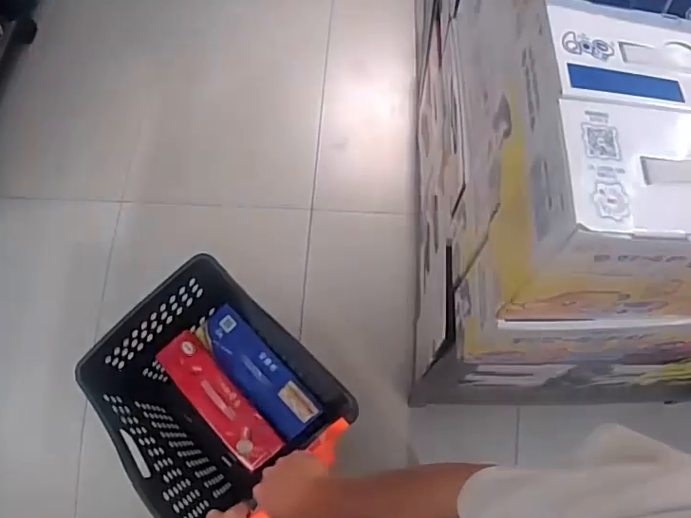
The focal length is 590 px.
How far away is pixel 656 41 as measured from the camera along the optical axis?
1.200ft

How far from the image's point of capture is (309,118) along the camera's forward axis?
182.8cm

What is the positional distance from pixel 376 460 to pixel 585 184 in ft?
3.854

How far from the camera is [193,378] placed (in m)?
1.217

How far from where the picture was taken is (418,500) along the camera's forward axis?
0.526 metres

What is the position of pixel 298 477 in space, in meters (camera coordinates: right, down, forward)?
(-0.052, 0.250, 0.639)

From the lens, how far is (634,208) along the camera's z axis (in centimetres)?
32.3

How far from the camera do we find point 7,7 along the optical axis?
1793 millimetres

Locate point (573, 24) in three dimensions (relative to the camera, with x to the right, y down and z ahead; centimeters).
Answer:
(16.0, -16.1, 36.3)

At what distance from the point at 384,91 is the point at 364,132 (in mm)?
150

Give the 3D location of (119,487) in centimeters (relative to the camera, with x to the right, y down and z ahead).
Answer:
(-63.9, 66.1, 150.8)

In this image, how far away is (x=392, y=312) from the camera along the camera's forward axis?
5.308ft

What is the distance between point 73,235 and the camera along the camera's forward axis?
5.480 ft

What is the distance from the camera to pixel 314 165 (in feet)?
5.802
